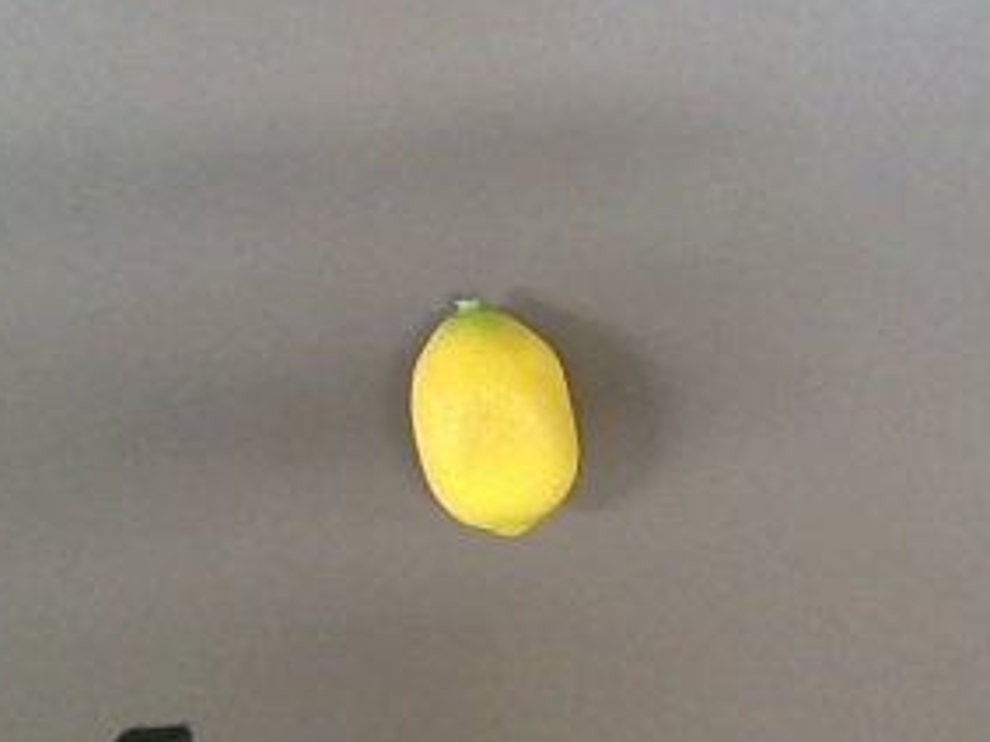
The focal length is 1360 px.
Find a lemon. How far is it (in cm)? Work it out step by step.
Location: (491, 407)
Edges: (495, 309), (495, 530)
Span in the image = 530 - 309 = 221 px
Physical span ≈ 8.4 cm
Depth = focal length * physical span / span in the image = 1360 * 8.4 / 221 = 51.7 cm
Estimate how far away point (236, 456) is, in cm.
57.4
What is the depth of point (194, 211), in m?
0.555
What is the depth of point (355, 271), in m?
0.556
